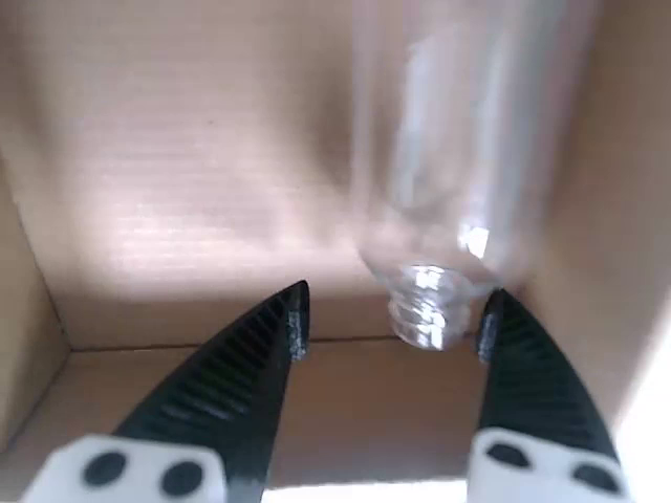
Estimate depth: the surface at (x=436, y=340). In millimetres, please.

about 151 millimetres

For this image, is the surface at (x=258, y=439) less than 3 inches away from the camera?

nope

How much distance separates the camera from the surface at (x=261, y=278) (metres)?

about 0.144 metres

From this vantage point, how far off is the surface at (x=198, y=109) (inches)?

about 4.8 inches

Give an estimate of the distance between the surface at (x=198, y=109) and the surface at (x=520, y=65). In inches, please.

about 3.3 inches

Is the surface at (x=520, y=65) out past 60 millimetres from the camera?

yep

